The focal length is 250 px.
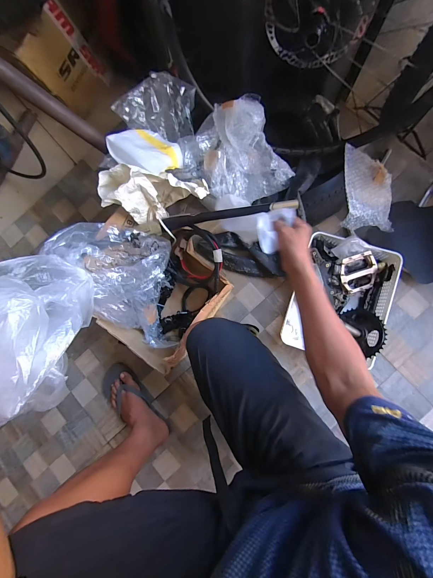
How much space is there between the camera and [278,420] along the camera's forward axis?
434mm

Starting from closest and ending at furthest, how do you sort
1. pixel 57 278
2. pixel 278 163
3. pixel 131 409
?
pixel 57 278, pixel 278 163, pixel 131 409

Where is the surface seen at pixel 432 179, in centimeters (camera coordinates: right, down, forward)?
(64.5, -32.5, 75.5)

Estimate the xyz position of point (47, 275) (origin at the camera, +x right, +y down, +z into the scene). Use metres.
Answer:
(-0.315, -0.025, 0.473)

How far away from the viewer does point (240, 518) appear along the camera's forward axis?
405 mm

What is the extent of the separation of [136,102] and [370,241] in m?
0.730

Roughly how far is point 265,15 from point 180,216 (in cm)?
42.5

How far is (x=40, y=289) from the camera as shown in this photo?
433 mm

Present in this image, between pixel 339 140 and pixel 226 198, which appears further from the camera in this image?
pixel 339 140

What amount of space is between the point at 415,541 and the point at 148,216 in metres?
0.690

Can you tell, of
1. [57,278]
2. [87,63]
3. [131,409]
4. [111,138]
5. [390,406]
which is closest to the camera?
[390,406]

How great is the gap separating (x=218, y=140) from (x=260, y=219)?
273 millimetres

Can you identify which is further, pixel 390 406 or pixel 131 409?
pixel 131 409

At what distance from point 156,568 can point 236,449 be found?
0.199 m

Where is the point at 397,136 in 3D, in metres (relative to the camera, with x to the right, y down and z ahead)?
(0.599, -0.505, 0.839)

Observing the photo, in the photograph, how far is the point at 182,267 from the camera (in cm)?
75.9

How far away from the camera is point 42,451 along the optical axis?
798 mm

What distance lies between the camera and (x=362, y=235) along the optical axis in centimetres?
73.1

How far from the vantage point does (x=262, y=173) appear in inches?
26.46

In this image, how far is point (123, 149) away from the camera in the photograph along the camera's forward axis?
559 mm

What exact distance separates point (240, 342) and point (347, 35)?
0.636 meters

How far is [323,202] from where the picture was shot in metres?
0.674
